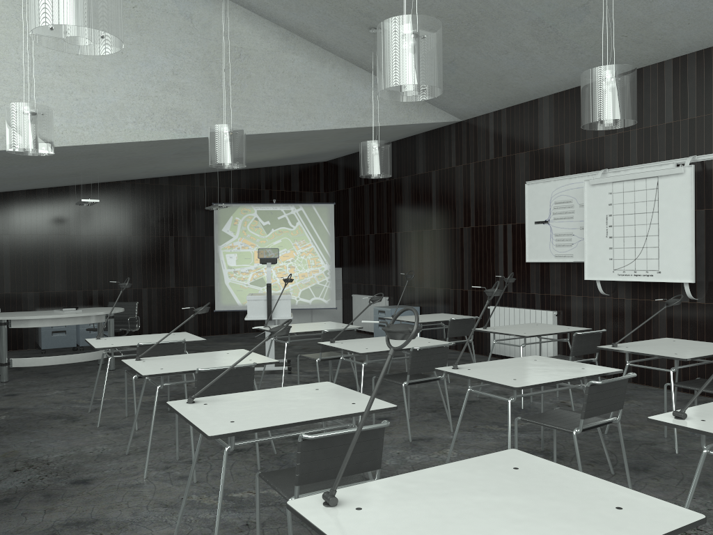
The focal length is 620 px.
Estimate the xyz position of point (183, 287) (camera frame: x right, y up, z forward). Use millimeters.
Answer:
(-2983, -342, 10647)

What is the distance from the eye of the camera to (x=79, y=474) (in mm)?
3913

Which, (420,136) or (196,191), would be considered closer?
(420,136)

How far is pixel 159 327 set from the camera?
1046 centimetres

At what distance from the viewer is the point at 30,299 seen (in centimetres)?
944

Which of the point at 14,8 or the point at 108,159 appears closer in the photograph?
the point at 14,8

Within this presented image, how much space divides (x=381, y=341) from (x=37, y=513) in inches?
107

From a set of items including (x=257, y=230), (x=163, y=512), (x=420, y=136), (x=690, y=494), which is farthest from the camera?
(x=257, y=230)

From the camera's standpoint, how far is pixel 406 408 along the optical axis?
4.54 metres

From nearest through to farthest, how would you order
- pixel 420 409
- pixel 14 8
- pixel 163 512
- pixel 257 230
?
pixel 163 512, pixel 420 409, pixel 14 8, pixel 257 230

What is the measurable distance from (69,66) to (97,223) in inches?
168

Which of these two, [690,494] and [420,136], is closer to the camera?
[690,494]

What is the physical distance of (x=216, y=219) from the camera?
10255mm

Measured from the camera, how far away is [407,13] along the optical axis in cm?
640

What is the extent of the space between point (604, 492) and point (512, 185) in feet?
21.0

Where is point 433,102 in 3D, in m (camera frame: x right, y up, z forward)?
(1.04, 2.22, 8.32)

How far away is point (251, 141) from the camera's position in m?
7.61

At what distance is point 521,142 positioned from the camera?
772cm

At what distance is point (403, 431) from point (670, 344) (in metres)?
2.16

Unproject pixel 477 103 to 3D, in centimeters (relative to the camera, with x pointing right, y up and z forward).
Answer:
(157, 213, 803)

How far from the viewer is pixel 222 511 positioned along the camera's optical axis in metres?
3.33

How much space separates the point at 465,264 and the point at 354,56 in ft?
10.4

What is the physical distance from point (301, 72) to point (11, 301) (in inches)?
224
